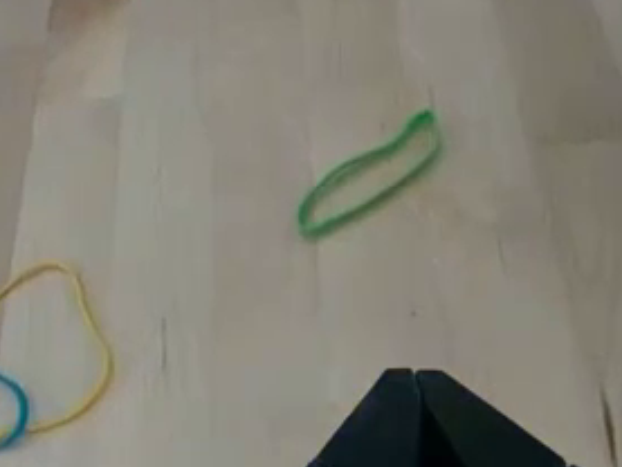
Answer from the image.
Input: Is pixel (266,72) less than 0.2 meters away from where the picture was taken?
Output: No
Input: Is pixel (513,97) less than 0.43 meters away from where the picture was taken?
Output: Yes
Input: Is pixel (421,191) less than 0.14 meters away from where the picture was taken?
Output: No
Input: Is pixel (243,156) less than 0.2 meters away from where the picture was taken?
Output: No
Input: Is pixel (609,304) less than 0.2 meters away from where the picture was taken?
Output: No
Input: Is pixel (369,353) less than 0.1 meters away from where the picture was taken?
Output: No
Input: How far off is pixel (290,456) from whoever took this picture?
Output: Around 0.263 meters
